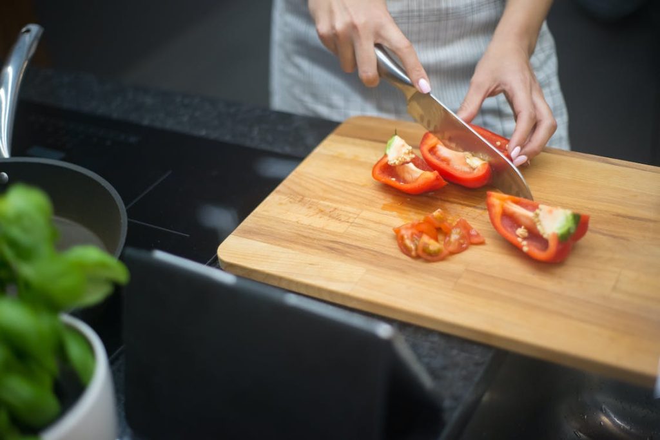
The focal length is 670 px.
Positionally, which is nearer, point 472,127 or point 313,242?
point 313,242

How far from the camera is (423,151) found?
111cm

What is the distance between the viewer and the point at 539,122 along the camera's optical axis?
1.12 meters

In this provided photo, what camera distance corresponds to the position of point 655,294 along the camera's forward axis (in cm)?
82

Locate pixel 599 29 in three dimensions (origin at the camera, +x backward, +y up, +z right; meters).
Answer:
(-2.23, 0.63, 0.90)

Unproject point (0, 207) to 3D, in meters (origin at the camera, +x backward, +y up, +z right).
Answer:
(-0.47, 0.01, -0.23)

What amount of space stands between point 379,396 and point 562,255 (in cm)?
41

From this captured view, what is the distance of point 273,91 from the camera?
5.47 feet

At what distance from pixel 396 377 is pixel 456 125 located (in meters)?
0.59

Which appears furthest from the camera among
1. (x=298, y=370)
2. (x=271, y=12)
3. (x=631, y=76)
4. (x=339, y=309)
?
(x=271, y=12)

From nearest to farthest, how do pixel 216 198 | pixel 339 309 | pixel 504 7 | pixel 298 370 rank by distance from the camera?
pixel 298 370 → pixel 339 309 → pixel 216 198 → pixel 504 7

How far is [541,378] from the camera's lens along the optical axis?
85 centimetres

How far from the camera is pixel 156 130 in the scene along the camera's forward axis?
4.46 ft

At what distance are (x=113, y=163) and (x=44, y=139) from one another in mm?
186

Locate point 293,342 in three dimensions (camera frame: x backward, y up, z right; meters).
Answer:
(-0.61, -0.11, -0.03)

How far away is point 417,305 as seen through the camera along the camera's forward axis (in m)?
0.83

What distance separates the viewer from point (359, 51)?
1.17 meters

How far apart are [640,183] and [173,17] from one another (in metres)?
2.62

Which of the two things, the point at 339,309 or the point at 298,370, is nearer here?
the point at 298,370

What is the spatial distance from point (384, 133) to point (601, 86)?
1.28m

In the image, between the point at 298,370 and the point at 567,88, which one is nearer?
the point at 298,370

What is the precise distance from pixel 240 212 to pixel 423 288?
37cm

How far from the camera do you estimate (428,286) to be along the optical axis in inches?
33.9
